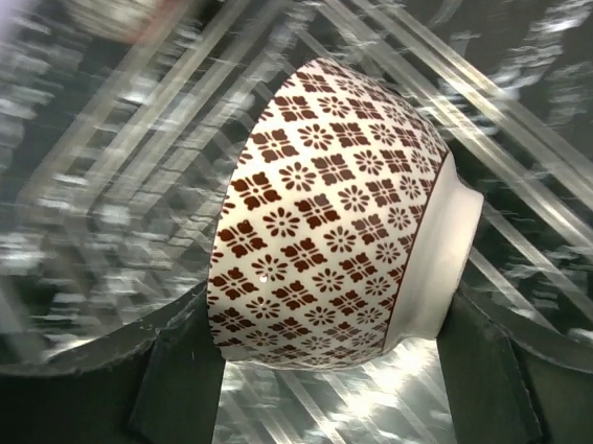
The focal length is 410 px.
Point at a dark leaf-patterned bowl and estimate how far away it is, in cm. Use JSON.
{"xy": [349, 215], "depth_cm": 10.3}
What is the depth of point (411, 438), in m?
0.33
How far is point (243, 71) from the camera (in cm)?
40.7
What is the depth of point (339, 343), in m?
0.12
